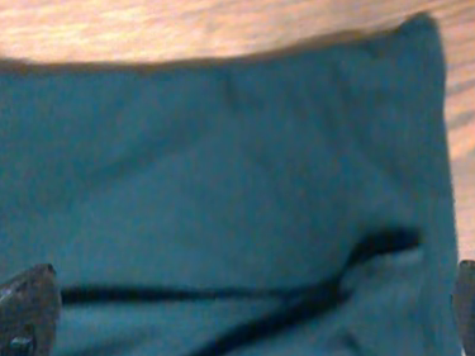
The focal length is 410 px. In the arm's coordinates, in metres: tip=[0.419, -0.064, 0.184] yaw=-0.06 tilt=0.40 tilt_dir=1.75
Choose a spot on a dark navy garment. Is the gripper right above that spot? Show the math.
Dark navy garment: pixel (226, 191)
Spot straight below the gripper: (280, 183)
Gap right in the picture ≈ -0.039 m
Gap up in the picture ≈ -0.007 m
Picture right, in the arm's axes = (cos(yaw), sin(yaw)) = (cos(-0.06), sin(-0.06)) = (0.998, -0.060)
Picture up, in the arm's axes = (-sin(yaw), cos(yaw)) = (0.060, 0.998)
Move = gap right × picture right + gap up × picture up = -0.039 × (0.998, -0.060) + (-0.007) × (0.060, 0.998) = (-0.039, -0.005) m
Target = tip + move = (0.419, -0.064) + (-0.039, -0.005) = (0.380, -0.069) m
Distance to move = √((-0.039)² + (-0.005)²) = 0.039 m
Lined up (within 0.02 m)? 0.039 ≥ 0.02, so no
